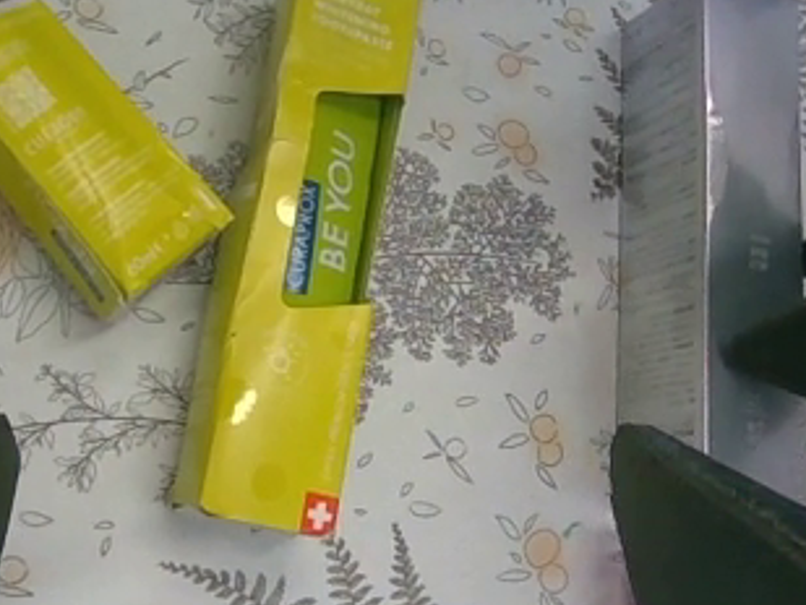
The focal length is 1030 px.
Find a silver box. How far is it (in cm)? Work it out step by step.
Location: (713, 160)
Endpoints: (622, 236), (802, 236)
Span in pixels = 802 - 622 = 180 px
Actual span ≈ 5.4 cm
Depth = focal length × actual span / span in pixels = 1030 × 5.4 / 180 = 30.9 cm
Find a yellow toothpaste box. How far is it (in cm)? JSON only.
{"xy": [290, 316], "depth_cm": 26.3}
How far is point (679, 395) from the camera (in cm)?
30.0
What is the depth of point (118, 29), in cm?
29.7
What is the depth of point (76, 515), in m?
0.27
